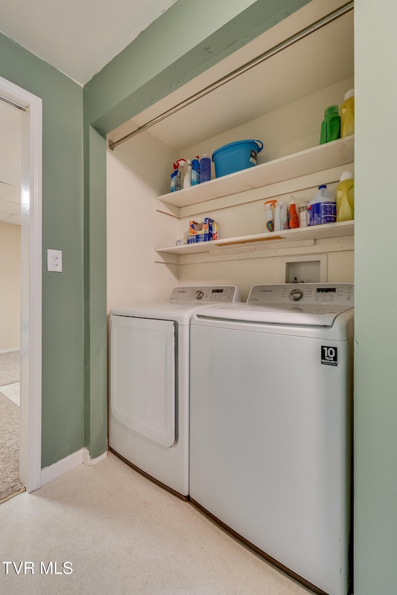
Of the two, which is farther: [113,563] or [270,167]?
[270,167]

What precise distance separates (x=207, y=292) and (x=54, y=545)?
1.56 meters

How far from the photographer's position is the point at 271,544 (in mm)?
1052

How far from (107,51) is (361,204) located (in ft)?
5.15

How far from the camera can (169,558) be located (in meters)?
1.09

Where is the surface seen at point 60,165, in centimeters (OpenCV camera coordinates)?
(-82, -79, 156)

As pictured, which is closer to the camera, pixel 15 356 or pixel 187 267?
pixel 187 267

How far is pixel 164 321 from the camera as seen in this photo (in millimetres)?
1415

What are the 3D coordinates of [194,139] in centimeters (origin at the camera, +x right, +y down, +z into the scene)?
(-3, -134, 221)

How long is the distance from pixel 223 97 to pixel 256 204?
0.71 m

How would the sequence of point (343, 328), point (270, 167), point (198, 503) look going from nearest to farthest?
point (343, 328), point (198, 503), point (270, 167)

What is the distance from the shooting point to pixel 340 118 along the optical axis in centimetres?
141

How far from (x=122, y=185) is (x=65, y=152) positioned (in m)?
0.41

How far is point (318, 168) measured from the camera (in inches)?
63.2

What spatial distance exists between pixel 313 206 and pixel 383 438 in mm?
1151

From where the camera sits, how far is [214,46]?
1104mm

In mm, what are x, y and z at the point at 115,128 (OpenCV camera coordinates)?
(-521, -1055, 1640)

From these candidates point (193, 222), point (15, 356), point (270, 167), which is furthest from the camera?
point (15, 356)

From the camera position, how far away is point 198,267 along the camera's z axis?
7.55ft

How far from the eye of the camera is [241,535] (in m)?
1.15

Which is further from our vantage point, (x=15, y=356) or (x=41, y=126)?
(x=15, y=356)

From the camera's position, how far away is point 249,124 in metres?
1.96

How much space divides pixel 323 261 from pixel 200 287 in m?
0.88
